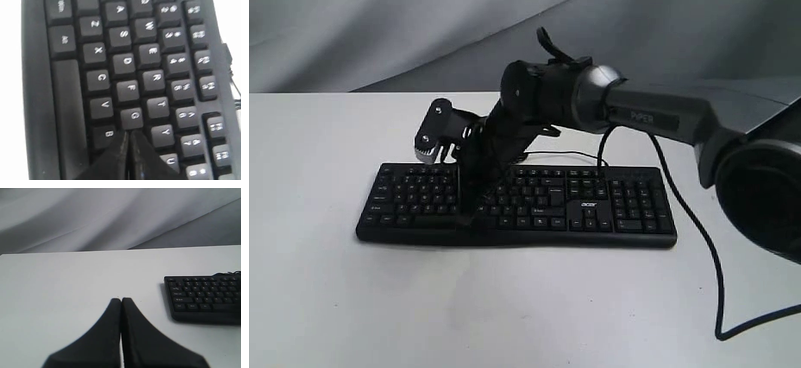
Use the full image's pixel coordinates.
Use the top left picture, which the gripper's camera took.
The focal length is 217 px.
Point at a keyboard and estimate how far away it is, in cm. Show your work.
Location: (69, 110)
Edges: (24, 106), (234, 106)
Size in pixels = 234 − 24 = 210 px
Actual size ≈ 14.4 cm
Distance = focal length × actual size ÷ size in pixels = 217 × 14.4 ÷ 210 = 14.9 cm
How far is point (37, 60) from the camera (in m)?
0.146
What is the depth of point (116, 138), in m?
0.104
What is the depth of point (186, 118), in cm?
14.8
